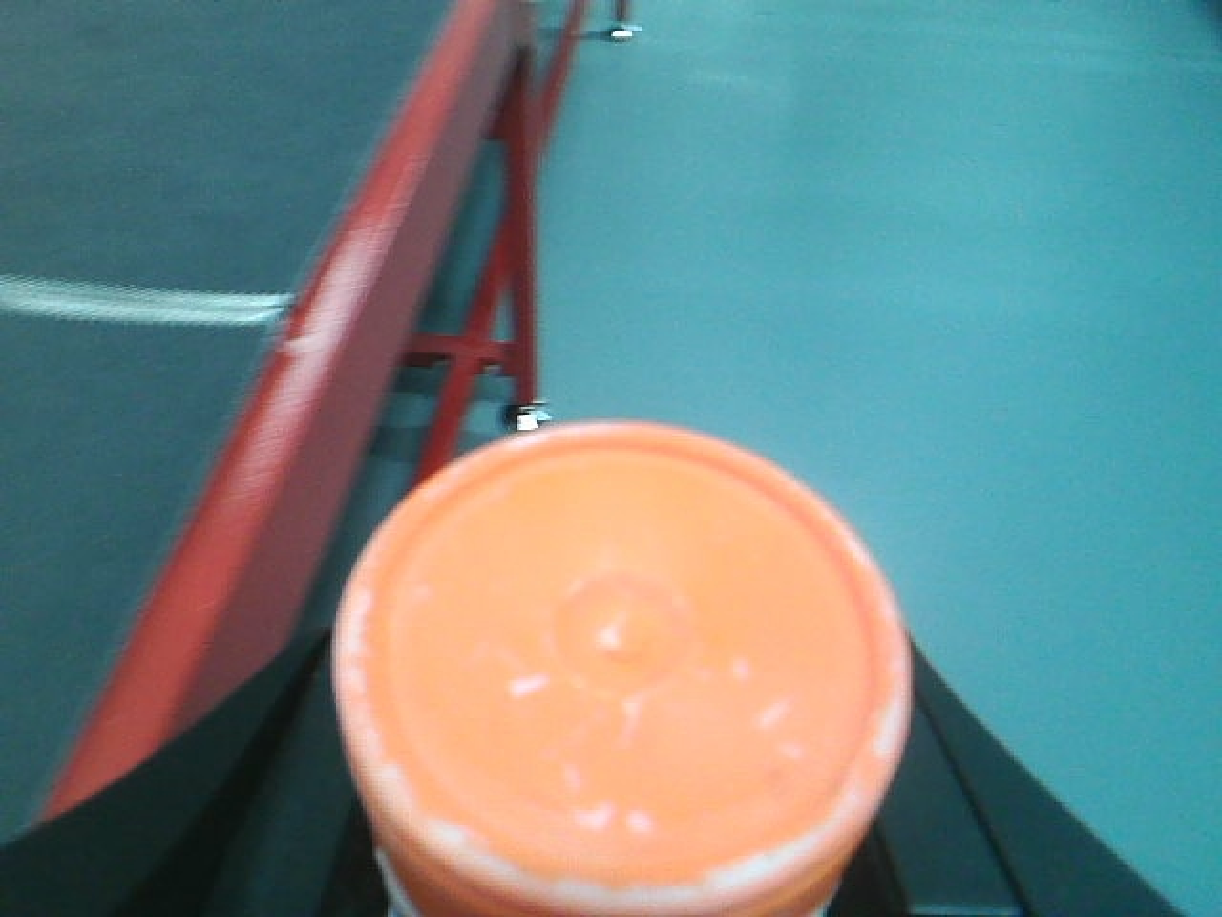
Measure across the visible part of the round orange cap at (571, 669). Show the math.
True size ≈ 5.2 cm
Endpoints: (335, 669), (909, 669)
Size in pixels = 909 − 335 = 574 px
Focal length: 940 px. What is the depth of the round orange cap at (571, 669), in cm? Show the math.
Distance = focal length × true size / size in pixels = 940 × 5.2 / 574 = 8.5 cm
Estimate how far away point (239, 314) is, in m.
0.546
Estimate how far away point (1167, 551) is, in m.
1.412
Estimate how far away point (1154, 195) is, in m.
2.026
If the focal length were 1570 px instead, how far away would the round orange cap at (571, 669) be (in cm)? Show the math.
Distance = focal length × true size / size in pixels = 1570 × 5.2 / 574 = 14.2 cm
